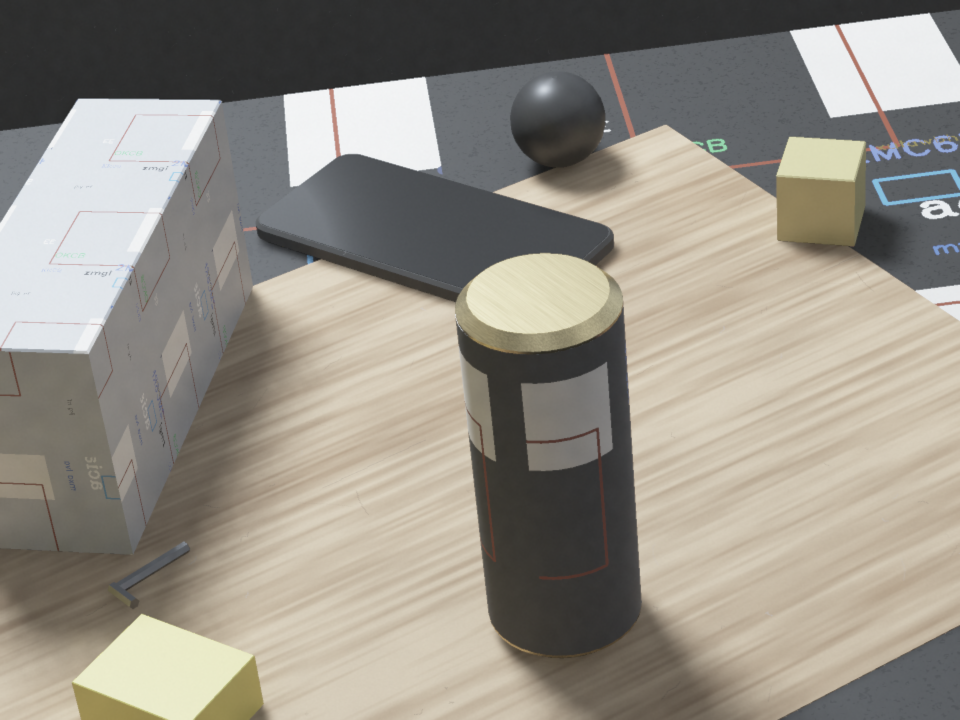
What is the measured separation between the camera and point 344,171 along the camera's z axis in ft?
3.472

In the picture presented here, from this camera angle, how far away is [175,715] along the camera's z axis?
0.757m

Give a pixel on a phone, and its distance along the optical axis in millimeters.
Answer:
(419, 225), 1015 millimeters

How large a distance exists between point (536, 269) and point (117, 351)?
0.570ft

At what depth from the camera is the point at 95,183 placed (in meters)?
0.902

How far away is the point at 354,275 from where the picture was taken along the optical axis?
100.2 cm

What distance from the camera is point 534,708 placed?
777 millimetres

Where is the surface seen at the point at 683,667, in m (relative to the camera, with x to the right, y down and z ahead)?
(0.068, 0.103, 0.787)

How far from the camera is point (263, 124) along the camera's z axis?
1118 millimetres

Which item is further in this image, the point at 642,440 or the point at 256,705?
the point at 642,440

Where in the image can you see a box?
(113, 317)

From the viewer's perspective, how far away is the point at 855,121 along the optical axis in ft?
3.520

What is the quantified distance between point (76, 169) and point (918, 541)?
13.78 inches

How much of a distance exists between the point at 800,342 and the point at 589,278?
0.705ft

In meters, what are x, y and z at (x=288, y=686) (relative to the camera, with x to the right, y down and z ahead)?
(-0.065, 0.111, 0.796)

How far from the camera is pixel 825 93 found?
1.096 meters

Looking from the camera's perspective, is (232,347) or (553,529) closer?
(553,529)

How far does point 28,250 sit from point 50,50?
0.475 metres

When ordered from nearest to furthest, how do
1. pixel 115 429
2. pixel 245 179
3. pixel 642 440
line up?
pixel 115 429, pixel 642 440, pixel 245 179
